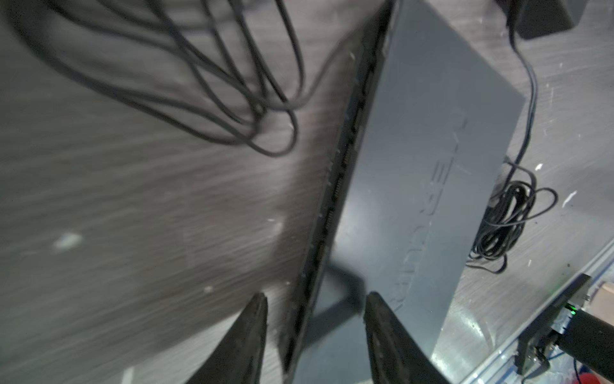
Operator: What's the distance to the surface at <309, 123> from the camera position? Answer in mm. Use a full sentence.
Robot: In this image, the depth of the surface at <309, 123> is roughly 93 millimeters.
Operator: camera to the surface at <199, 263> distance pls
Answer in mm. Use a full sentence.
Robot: The picture puts the surface at <199, 263> at a depth of 86 millimeters.
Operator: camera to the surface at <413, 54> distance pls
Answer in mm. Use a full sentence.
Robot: Looking through the camera, the surface at <413, 54> is about 82 millimeters away.
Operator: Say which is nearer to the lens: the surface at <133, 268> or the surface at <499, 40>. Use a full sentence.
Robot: In the depth comparison of the surface at <133, 268> and the surface at <499, 40>, the closer one is the surface at <133, 268>.
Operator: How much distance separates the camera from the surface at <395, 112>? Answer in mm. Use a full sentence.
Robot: The estimated depth of the surface at <395, 112> from the camera is 84 millimeters.
